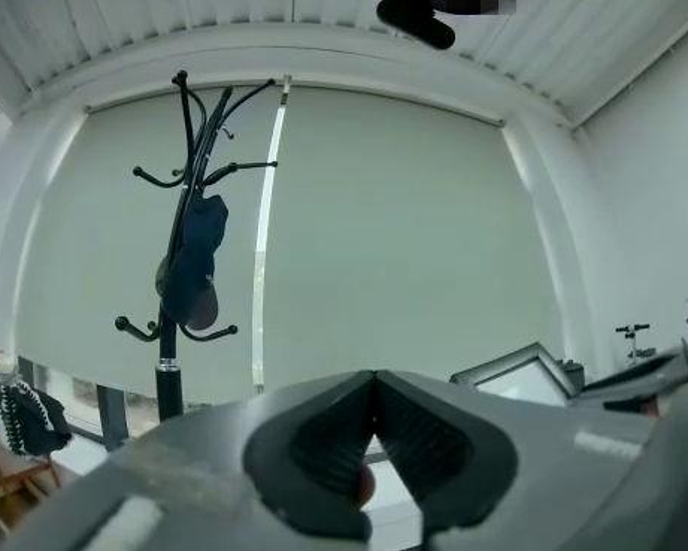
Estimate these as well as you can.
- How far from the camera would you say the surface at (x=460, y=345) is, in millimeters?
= 954
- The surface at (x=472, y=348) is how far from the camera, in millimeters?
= 956
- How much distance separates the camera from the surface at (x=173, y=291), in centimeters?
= 34.7
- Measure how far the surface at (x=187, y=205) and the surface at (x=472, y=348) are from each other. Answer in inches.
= 46.9
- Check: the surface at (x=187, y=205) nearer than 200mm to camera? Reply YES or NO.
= NO
